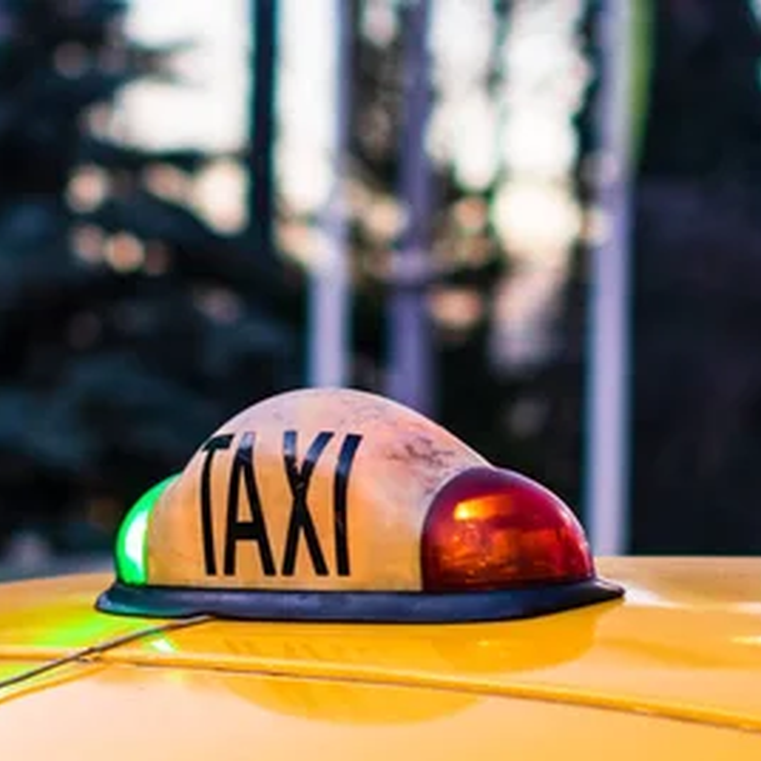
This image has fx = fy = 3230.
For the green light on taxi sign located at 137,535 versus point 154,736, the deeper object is the green light on taxi sign located at 137,535.
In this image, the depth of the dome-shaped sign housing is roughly 6.8 ft.
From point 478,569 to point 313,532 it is 0.4 ft.
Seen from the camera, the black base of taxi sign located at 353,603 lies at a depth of 6.8 ft.
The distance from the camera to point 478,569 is 6.8 ft.
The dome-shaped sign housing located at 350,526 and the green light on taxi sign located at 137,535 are 0.8 ft apart.
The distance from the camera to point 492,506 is 6.8 ft.
